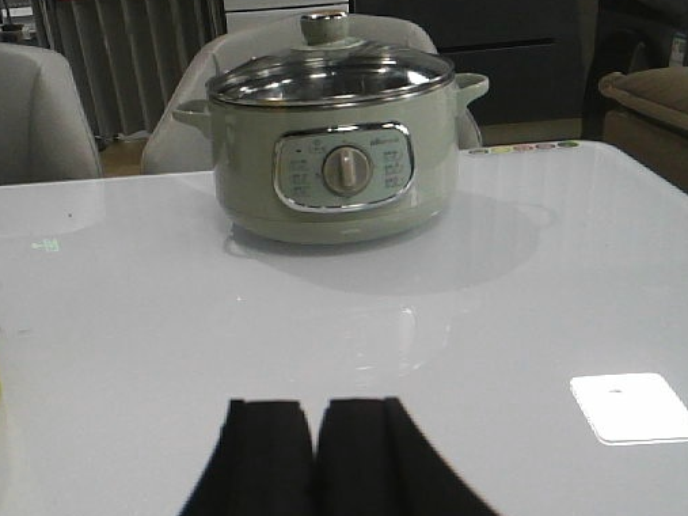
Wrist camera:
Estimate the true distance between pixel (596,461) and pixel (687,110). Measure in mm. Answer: Close to 1252 millimetres.
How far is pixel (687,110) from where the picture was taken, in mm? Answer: 1412 millimetres or so.
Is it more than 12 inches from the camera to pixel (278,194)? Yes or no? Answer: yes
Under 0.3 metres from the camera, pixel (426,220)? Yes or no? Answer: no
